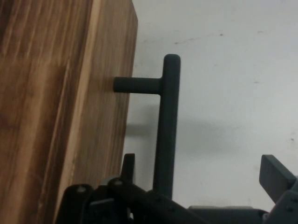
the handle located at (x=167, y=126) range from camera - 226 mm
sensor-to-point (x=276, y=73) distance - 298 mm
point (x=158, y=89) camera distance - 246 mm
point (x=82, y=157) distance to camera - 185 mm
point (x=218, y=139) camera distance - 289 mm
